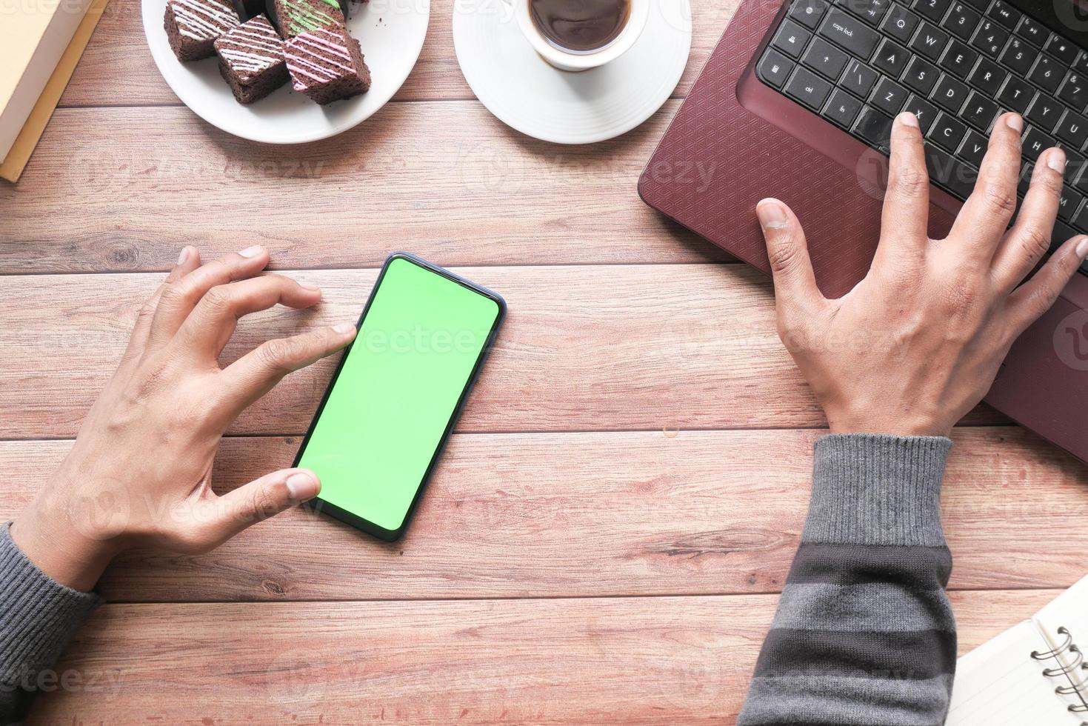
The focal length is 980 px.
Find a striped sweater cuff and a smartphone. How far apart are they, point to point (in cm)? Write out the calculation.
Striped sweater cuff: pixel (877, 490), depth ≈ 54.1 cm
Smartphone: pixel (398, 394), depth ≈ 57.5 cm
Difference in the image plane ≈ 27.4 cm
Depth difference = 57.5 − 54.1 = 3.4 cm
Total distance = √(difference in the image plane² + depth difference²) = √(27.4² + 3.4²) = 27.6 cm
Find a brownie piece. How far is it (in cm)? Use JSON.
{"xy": [252, 60], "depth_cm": 54.1}
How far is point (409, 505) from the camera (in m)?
0.571
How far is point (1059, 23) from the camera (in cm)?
53.3
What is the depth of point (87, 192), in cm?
58.5
